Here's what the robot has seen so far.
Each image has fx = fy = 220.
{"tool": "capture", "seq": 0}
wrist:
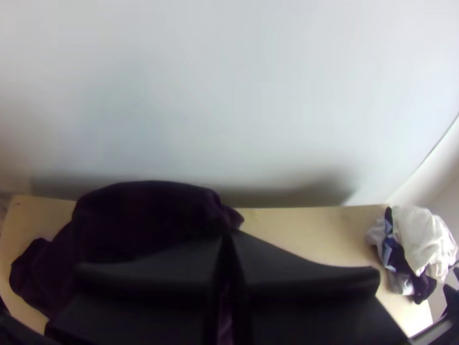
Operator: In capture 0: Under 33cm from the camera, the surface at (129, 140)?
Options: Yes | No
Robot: No
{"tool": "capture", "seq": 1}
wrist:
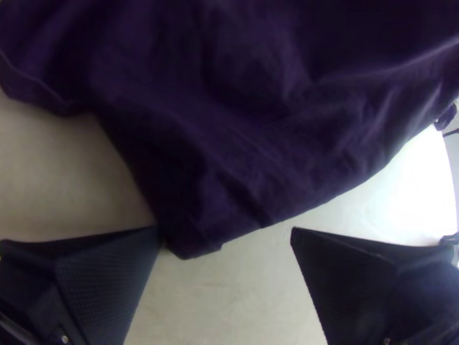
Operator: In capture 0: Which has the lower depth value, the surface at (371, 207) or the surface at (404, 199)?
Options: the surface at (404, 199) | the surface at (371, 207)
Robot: the surface at (371, 207)
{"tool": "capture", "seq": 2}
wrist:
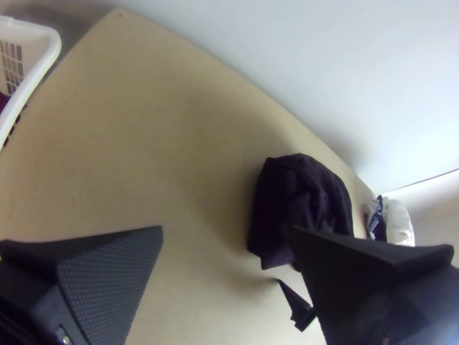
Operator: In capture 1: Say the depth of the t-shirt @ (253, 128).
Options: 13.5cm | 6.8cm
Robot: 13.5cm
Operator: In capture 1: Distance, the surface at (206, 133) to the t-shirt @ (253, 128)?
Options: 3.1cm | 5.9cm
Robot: 3.1cm
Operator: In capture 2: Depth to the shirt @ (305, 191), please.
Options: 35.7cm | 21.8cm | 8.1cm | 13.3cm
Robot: 35.7cm
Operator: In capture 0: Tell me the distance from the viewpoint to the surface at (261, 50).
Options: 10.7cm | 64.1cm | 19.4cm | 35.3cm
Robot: 35.3cm
